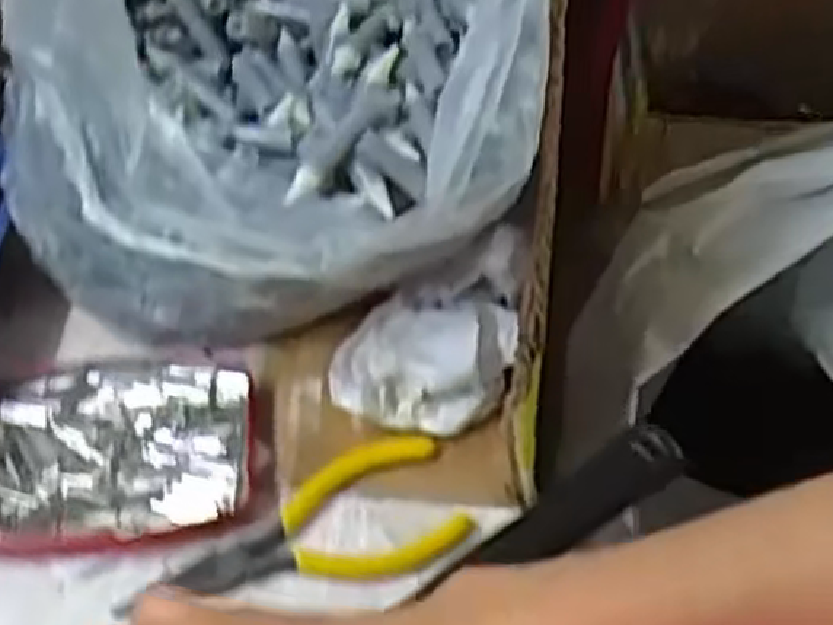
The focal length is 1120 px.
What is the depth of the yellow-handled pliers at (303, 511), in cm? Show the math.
Edges: (155, 585), (439, 451)
Real size across the view ≈ 11.4 cm
Size in pixels = √((439 − 155)² + (585 − 451)²) = 314 px
Distance from the camera = focal length × real size / size in pixels = 1120 × 11.4 / 314 = 40.7 cm
